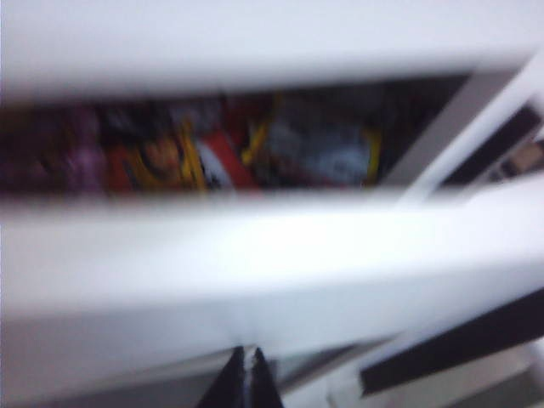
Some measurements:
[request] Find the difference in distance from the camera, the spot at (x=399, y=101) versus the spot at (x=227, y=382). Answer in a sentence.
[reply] It's 552 millimetres deeper.
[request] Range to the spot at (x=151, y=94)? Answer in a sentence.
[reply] It's 574 millimetres away.
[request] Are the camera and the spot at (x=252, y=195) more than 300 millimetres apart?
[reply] Yes.
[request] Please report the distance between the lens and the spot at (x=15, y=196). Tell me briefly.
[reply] About 392 millimetres.
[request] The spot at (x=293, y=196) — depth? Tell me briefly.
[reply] 488 millimetres from the camera.
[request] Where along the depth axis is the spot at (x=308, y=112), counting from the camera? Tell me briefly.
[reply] About 538 millimetres from the camera.
